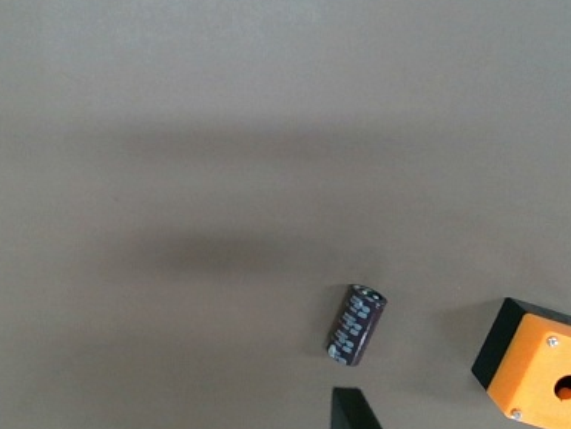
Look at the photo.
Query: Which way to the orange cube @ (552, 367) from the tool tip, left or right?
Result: It's right for the orange cube @ (552, 367).
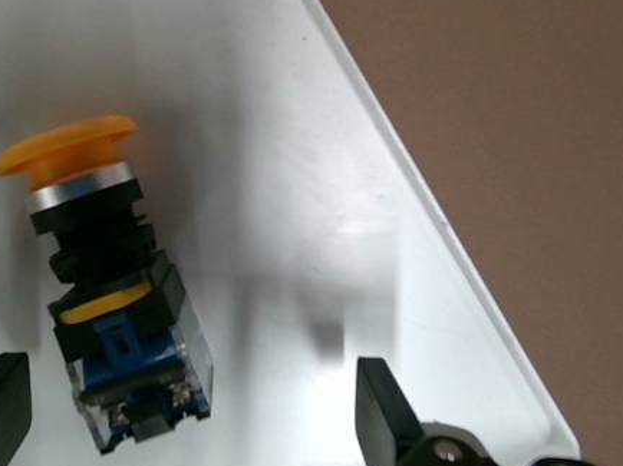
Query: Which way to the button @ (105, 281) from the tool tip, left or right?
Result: It's left for the button @ (105, 281).
